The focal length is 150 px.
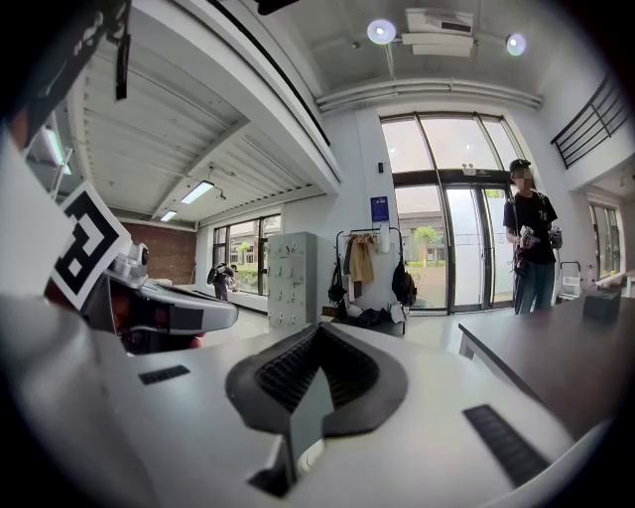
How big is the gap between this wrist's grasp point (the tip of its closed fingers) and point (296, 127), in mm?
1934

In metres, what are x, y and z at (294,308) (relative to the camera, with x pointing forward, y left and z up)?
(2.491, 0.439, -1.039)

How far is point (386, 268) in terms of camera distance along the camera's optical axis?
2290 millimetres

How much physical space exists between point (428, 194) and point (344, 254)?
1.966 metres

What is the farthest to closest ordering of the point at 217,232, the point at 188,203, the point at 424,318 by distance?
the point at 217,232, the point at 188,203, the point at 424,318

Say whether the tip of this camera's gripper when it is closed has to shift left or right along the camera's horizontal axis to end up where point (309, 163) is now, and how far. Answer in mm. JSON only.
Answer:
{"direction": "left", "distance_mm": 130}

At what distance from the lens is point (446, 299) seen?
2085 mm

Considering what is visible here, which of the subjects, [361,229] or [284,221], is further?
[284,221]

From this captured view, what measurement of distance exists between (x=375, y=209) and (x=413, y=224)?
0.767 metres

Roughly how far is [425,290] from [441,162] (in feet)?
8.156

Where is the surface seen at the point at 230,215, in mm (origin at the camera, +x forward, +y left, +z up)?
(4010, 2635, 984)

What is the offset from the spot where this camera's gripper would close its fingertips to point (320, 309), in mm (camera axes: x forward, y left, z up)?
(2624, -40, -1099)

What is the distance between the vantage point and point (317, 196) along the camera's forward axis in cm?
294.4

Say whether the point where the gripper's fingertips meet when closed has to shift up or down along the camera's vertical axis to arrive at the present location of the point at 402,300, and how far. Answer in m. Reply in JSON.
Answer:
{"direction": "down", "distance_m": 0.676}

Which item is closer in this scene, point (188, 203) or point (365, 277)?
point (365, 277)

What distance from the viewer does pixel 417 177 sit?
7.778 feet

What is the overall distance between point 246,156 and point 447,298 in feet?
13.184

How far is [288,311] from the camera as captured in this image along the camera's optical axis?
8.316 feet

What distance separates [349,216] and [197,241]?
586.4 cm

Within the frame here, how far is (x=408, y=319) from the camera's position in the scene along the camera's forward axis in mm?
2127

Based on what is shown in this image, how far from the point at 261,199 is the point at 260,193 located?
1.039ft

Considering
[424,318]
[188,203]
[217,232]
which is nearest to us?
[424,318]

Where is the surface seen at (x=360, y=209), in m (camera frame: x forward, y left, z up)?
(2.562, -0.738, 0.696)

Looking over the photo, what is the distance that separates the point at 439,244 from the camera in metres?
2.234

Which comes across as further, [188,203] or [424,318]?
[188,203]

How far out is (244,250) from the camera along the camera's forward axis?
13.575 feet

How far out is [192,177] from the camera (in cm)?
202.4
